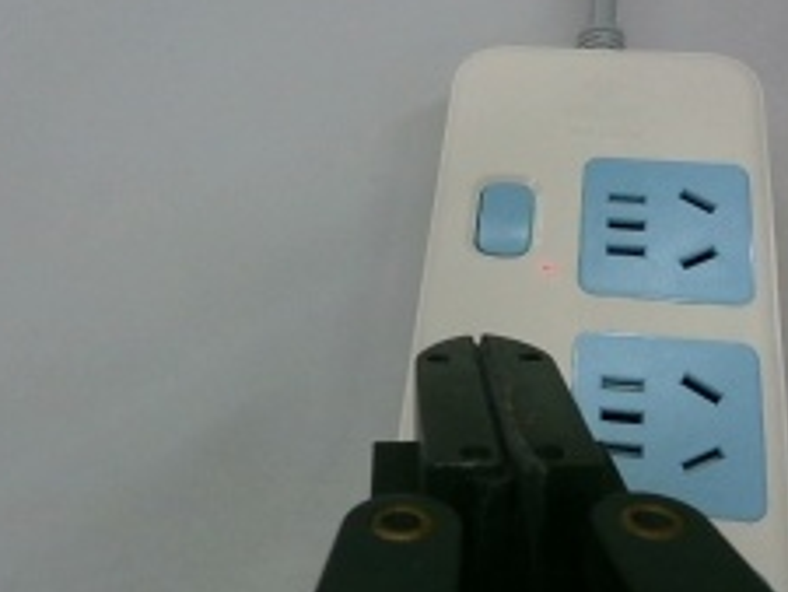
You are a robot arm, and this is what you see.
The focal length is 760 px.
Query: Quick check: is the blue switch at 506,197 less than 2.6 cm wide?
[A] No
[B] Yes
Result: B
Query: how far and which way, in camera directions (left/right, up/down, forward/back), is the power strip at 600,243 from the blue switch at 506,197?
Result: Right 1.8 cm, then down 1.1 cm, then back 0.7 cm
